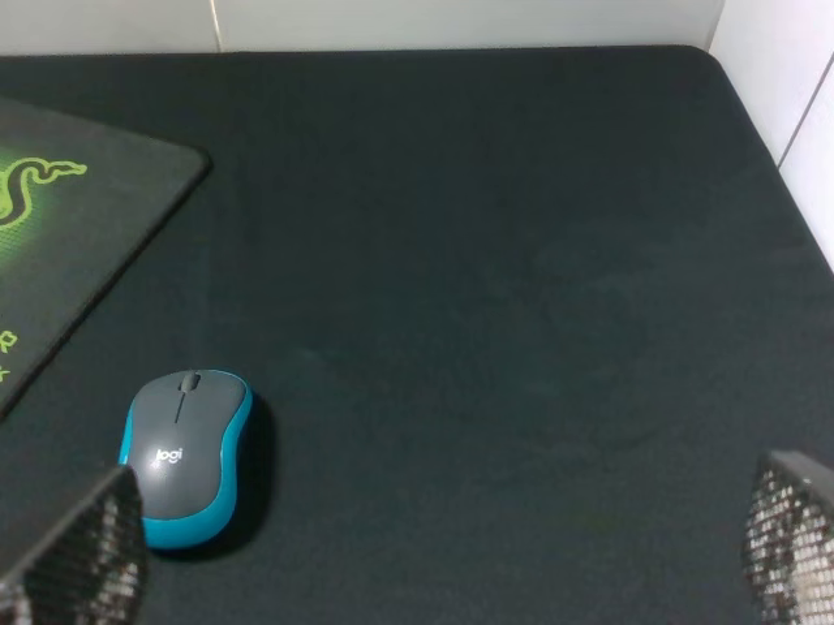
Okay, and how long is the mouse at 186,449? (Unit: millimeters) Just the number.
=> 87
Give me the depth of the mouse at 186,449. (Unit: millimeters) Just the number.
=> 365
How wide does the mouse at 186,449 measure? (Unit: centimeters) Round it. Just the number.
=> 5
